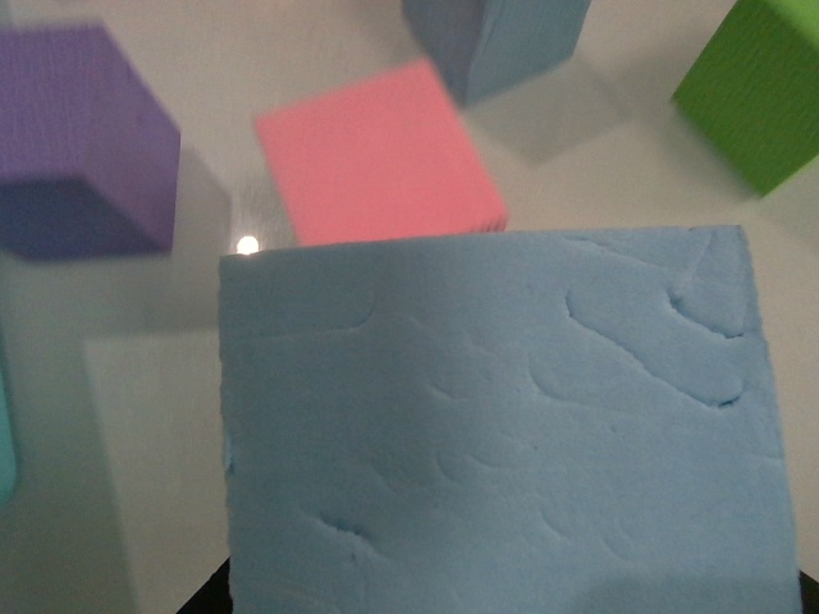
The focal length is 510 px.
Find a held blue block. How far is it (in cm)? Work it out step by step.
Pixel: (500, 421)
Opposite edges: (225, 437), (778, 419)
Apparent span = sqrt((778 - 225)^2 + (437 - 419)^2) = 553 px
Physical span ≈ 6.6 cm
Depth = focal length * physical span / apparent span = 510 * 6.6 / 553 = 6.1 cm
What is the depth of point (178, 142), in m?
0.22
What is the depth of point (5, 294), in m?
0.21
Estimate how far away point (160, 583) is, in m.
0.18
